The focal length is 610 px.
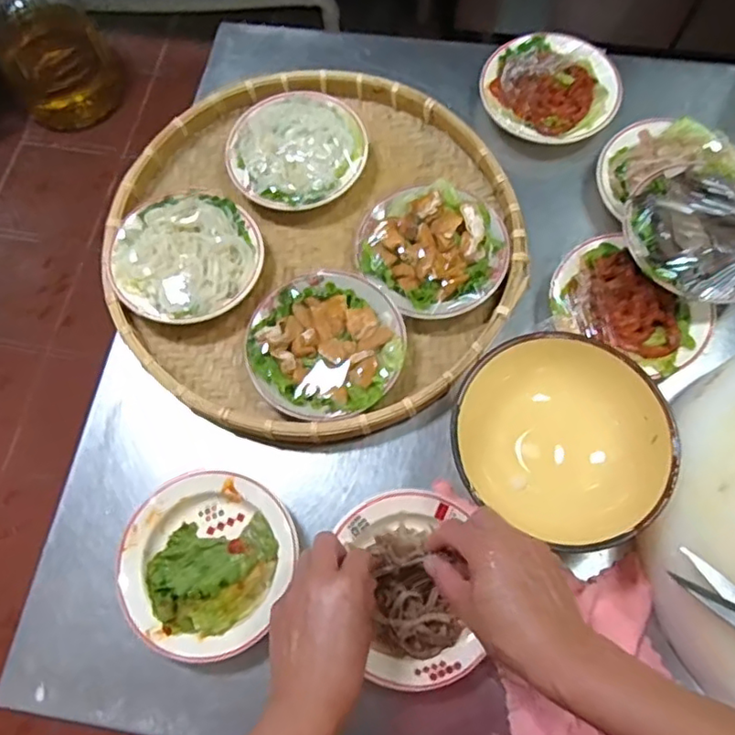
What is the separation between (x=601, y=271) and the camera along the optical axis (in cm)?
58.8

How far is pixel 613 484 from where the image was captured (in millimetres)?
512

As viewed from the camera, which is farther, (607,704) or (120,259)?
(120,259)

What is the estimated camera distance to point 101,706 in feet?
1.613

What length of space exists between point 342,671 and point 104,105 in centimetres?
148.7

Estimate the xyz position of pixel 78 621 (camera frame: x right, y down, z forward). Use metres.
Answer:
(-0.247, 0.217, 0.520)

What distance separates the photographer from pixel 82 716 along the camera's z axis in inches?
19.31

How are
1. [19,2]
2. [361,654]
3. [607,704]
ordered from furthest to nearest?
[19,2] > [361,654] > [607,704]

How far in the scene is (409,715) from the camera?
0.490 meters

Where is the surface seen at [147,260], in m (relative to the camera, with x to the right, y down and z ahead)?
(-0.214, -0.105, 0.593)

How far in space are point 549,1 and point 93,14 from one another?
115.0cm

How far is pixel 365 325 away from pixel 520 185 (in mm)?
228

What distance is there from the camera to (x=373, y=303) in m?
0.581

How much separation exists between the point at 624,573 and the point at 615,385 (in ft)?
0.526

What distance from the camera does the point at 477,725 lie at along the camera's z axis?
1.578 ft

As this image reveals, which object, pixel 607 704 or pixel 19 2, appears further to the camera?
pixel 19 2

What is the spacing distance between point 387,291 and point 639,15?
1.316 meters

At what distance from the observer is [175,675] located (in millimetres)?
499

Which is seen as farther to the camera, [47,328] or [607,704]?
[47,328]

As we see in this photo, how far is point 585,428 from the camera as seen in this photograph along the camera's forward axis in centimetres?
51.9

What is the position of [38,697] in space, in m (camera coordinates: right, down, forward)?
(-0.270, 0.271, 0.499)

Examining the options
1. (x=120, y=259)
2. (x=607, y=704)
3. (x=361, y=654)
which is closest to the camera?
(x=607, y=704)

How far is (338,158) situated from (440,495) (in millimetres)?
353
